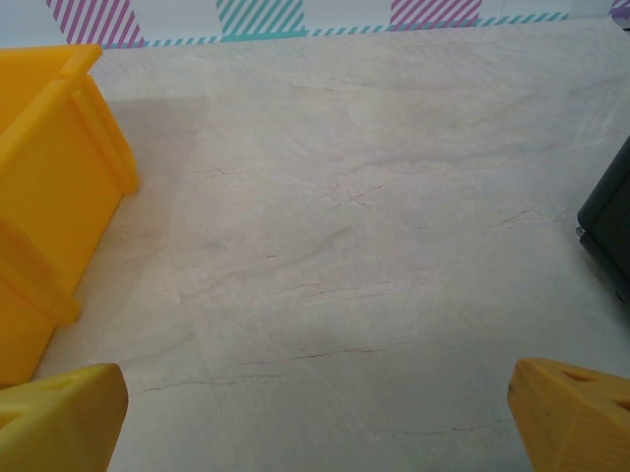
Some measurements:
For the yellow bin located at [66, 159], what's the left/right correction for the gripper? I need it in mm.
118 mm to the left to line up with the yellow bin located at [66, 159].
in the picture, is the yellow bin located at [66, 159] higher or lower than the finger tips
The yellow bin located at [66, 159] is higher in the picture.
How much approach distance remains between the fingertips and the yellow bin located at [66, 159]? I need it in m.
Something like 0.111 m.
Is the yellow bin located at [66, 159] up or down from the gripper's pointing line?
In the gripper's own frame, the vertical direction toward the yellow bin located at [66, 159] is up.
